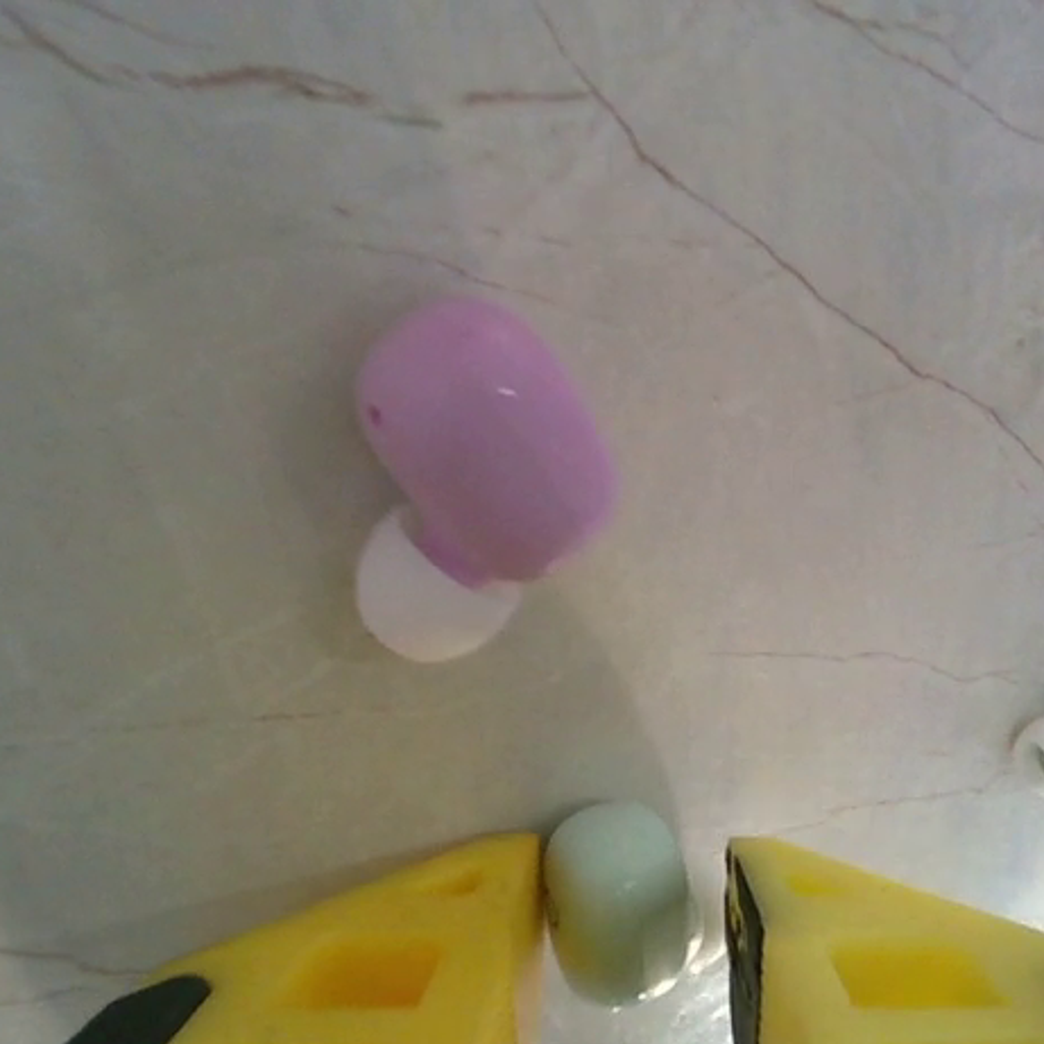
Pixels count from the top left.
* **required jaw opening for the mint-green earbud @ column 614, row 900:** 1.4 centimetres
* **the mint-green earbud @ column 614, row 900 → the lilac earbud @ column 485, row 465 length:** 4.7 centimetres
